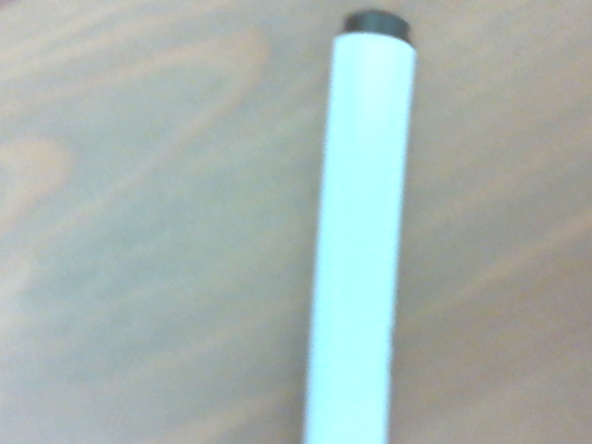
Say the depth of point (350, 317).
Answer:
Roughly 17.6 cm
Checking: how far is point (350, 317) from the marker at (356, 302)?
Answer:
Roughly 0.3 cm
Camera-to-marker at (356, 302) range?
Answer:
Roughly 17.6 cm
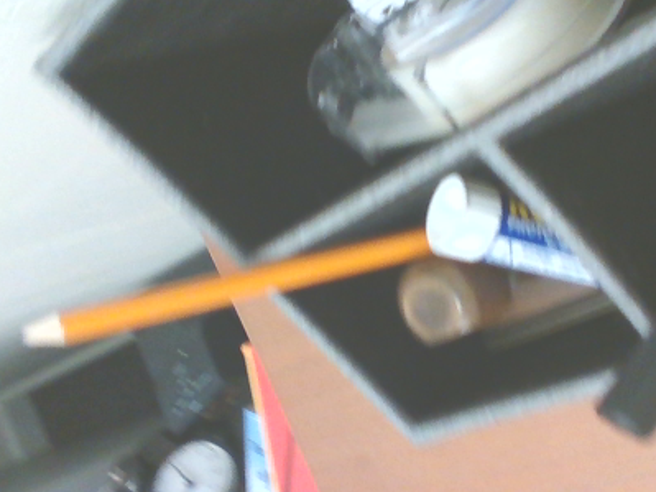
Say the depth of point (600, 458).
Answer:
Roughly 31.4 cm
Checking: how far is point (600, 458) from point (273, 351)?
Answer:
Roughly 14.0 cm
Camera-to-point (364, 487) range?
Answer:
Roughly 39.0 cm
